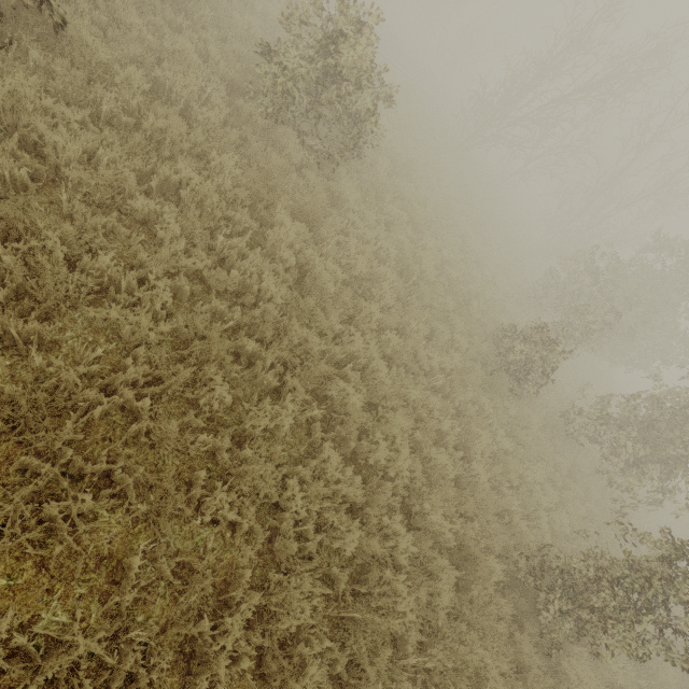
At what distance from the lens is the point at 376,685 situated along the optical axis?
12.2 feet

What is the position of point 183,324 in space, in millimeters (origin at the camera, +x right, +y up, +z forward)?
(-1967, 243, 4211)

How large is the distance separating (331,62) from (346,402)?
7.19 metres

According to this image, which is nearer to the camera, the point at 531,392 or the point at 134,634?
the point at 134,634

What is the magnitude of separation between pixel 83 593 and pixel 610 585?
698 centimetres

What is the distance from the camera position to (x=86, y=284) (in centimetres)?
378

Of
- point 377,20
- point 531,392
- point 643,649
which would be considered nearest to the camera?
point 643,649

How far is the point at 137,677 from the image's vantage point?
275 cm

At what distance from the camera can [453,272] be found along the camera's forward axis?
35.8 ft

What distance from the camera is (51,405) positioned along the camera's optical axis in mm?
2979

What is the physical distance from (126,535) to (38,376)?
171 cm

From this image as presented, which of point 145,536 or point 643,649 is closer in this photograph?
point 145,536

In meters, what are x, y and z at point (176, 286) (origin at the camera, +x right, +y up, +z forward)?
(-2.22, 0.76, 4.54)

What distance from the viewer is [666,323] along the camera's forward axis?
1889 centimetres

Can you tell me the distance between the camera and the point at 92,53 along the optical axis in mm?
4996

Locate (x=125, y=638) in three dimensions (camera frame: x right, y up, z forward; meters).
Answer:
(-1.82, -2.45, 2.87)

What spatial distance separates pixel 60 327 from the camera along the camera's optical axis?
3559 mm

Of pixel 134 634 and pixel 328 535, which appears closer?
pixel 134 634

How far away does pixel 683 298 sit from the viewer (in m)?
16.5

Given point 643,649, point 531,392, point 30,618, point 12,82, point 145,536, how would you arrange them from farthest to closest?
1. point 531,392
2. point 643,649
3. point 12,82
4. point 145,536
5. point 30,618

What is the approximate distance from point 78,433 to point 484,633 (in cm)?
644
